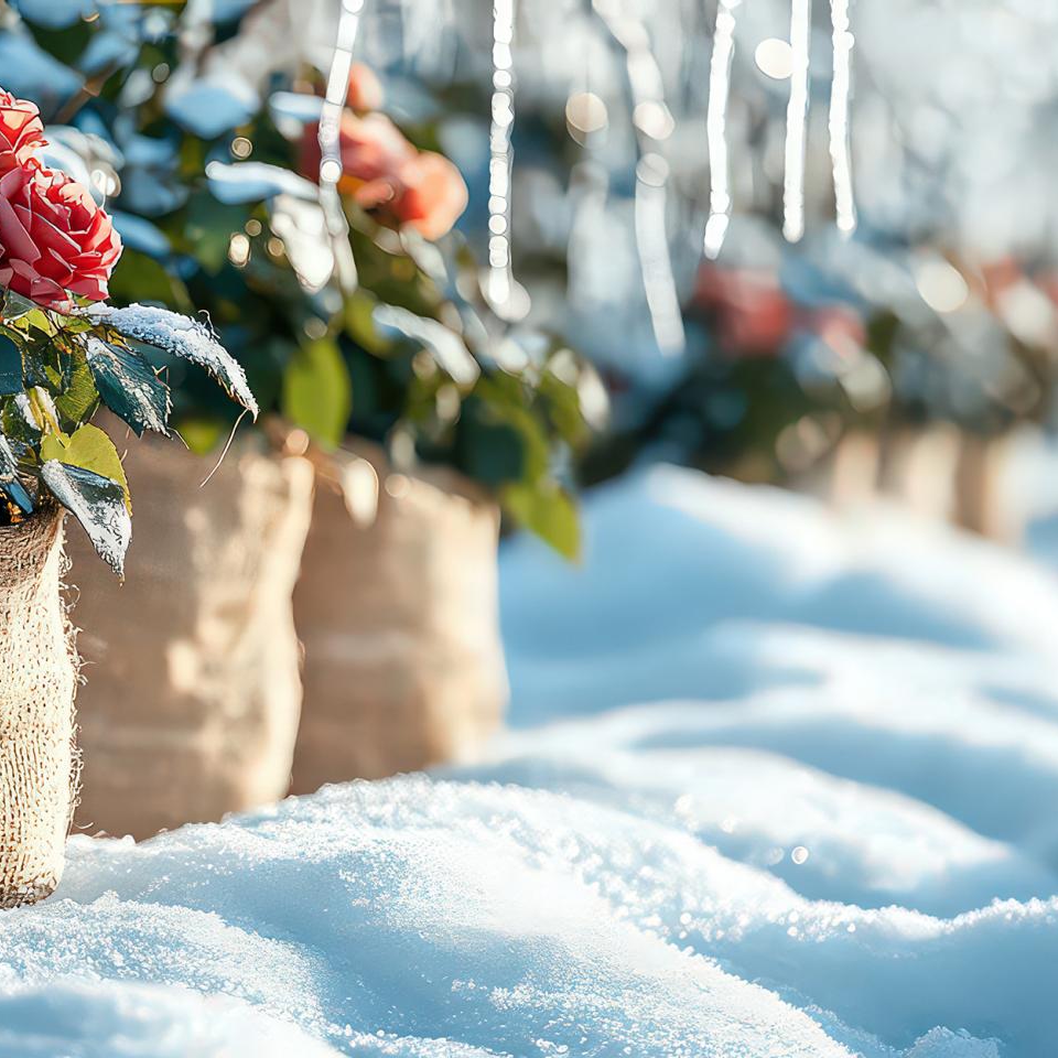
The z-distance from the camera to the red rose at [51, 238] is 40.3in.
